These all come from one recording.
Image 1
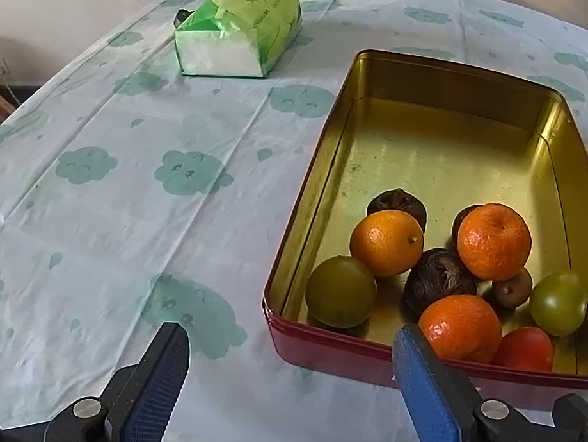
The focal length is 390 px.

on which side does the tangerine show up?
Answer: Right.
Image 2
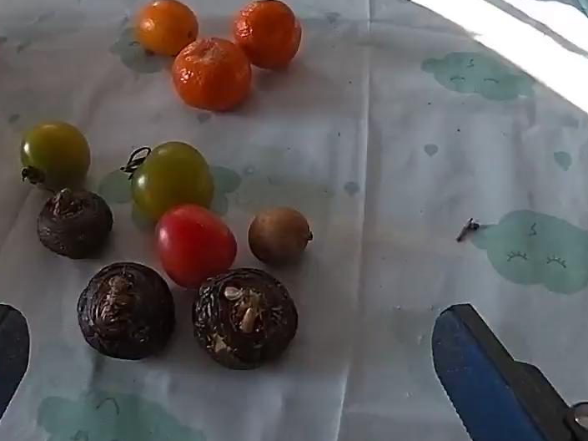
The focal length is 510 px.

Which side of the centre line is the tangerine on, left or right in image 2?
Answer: Left.
